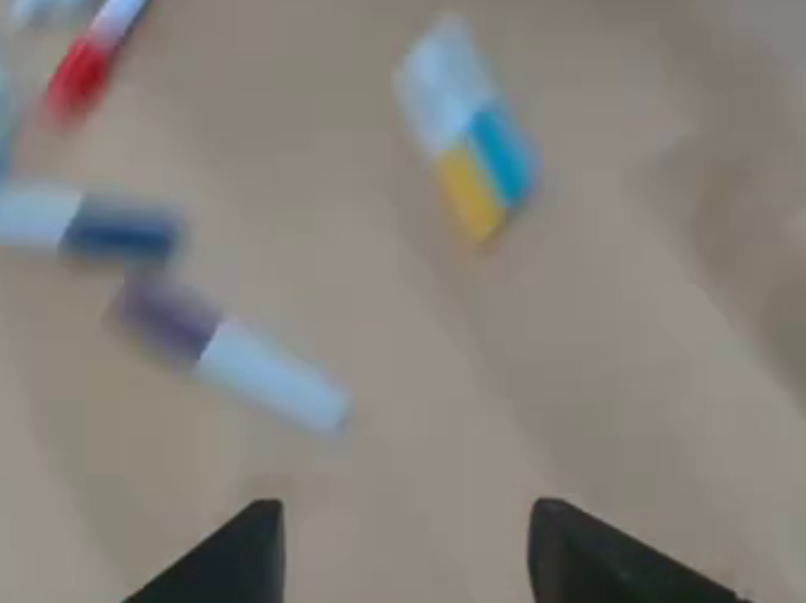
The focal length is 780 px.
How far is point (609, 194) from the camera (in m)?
0.296
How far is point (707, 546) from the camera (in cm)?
24.9
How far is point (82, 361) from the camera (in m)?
0.263
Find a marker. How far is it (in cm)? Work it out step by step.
Pixel: (234, 358)
Edge pixels: (123, 290), (340, 424)
Apparent span = √((340 − 123)² + (424 − 290)²) = 255 px
Physical span ≈ 9.1 cm
Distance = focal length × physical span / apparent span = 780 × 9.1 / 255 = 27.8 cm
